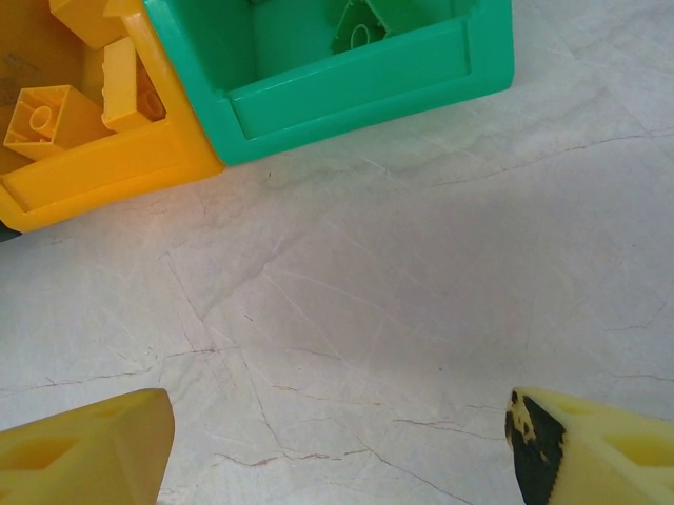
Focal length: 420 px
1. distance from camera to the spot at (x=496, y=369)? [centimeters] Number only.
15.4
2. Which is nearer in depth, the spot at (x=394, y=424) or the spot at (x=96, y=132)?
spot at (x=394, y=424)
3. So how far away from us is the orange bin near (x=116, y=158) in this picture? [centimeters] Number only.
18.2
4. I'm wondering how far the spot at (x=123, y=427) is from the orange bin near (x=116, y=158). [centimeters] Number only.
14.3
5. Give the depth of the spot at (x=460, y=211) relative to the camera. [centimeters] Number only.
17.3
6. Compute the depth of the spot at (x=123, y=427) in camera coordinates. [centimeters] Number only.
7.4
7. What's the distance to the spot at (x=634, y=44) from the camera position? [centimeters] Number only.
16.8
